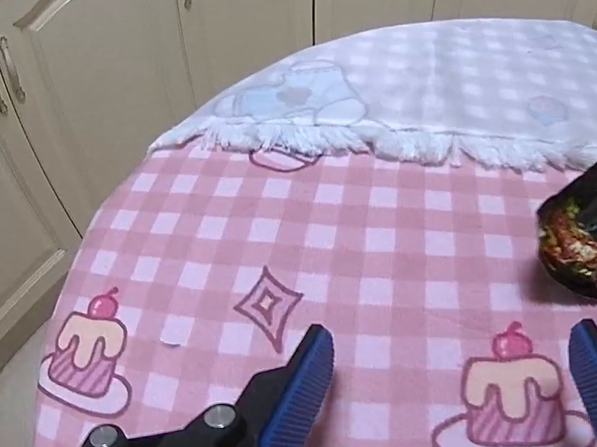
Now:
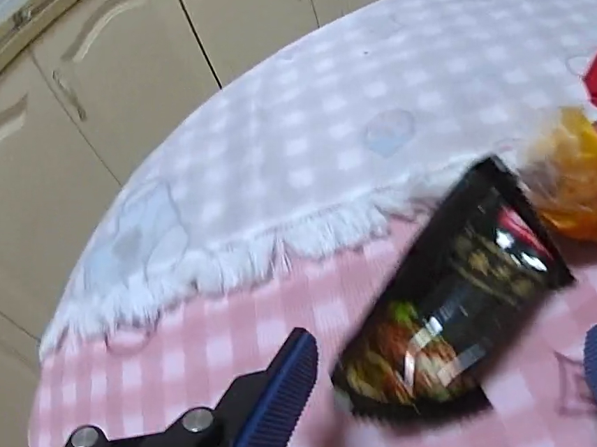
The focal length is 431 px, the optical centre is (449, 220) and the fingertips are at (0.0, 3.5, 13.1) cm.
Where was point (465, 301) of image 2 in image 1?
out of view
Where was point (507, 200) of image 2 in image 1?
out of view
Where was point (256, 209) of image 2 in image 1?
[437, 115]
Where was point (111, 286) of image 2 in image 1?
[270, 118]
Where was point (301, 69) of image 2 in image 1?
[473, 40]
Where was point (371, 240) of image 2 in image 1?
[529, 170]
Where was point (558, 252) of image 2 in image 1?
out of view
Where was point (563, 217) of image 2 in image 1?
out of view
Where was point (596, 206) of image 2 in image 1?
out of view
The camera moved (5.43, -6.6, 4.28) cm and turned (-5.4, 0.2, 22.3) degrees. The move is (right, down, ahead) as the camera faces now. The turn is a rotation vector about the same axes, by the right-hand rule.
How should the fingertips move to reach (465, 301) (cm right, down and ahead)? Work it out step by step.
Same point in image 1: out of view, so can't triangulate
Estimated depth ≈ 12.9 cm
Right of the camera = (x - centre x) * depth / focal length = (465 - 449) * 12.9 / 431 = 0.5 cm
Down from the camera = (y - centre y) * depth / focal length = (301 - 220) * 12.9 / 431 = 2.4 cm
From the fingertips = (right, down, depth) - fingertips = (0.5, 2.4, 12.9) - (0.0, 3.5, 13.1) = (0.5, -1.1, -0.2) cm
Between the fingers? maybe
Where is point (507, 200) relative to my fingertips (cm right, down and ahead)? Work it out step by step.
Same point in image 1: out of view, so can't triangulate
Estimated depth ≈ 14.2 cm
Right of the camera = (x - centre x) * depth / focal length = (507 - 449) * 14.2 / 431 = 1.9 cm
Down from the camera = (y - centre y) * depth / focal length = (200 - 220) * 14.2 / 431 = -0.7 cm
From the fingertips = (right, down, depth) - fingertips = (1.9, -0.7, 14.2) - (0.0, 3.5, 13.1) = (1.9, -4.2, 1.1) cm
Between the fingers? no
